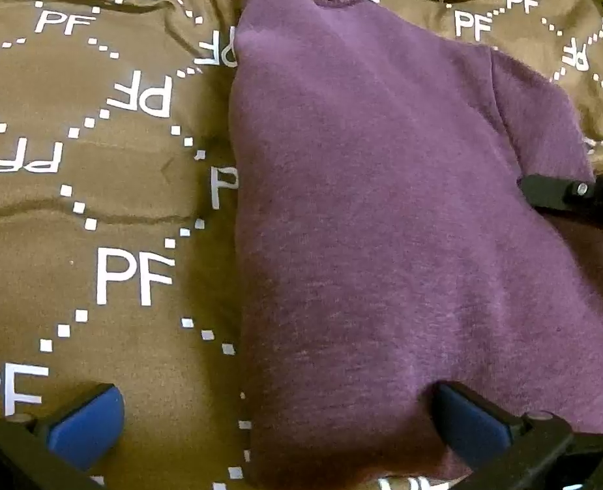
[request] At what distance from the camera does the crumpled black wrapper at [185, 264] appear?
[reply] I don't see any crumpled black wrapper in this image.
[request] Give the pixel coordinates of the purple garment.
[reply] [403, 225]
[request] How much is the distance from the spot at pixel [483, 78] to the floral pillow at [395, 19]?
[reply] I can't spot any floral pillow.
